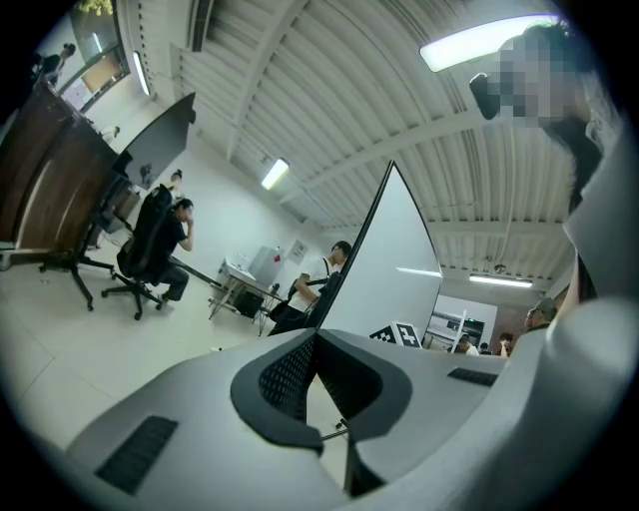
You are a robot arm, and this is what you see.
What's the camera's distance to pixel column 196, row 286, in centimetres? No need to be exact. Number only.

231

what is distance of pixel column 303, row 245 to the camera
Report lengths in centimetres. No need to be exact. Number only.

431

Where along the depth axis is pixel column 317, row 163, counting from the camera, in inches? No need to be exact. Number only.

95

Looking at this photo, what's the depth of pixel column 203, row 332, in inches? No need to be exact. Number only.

56

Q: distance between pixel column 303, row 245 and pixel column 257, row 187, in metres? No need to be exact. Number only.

1.99

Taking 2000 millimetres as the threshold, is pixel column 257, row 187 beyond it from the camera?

Yes.

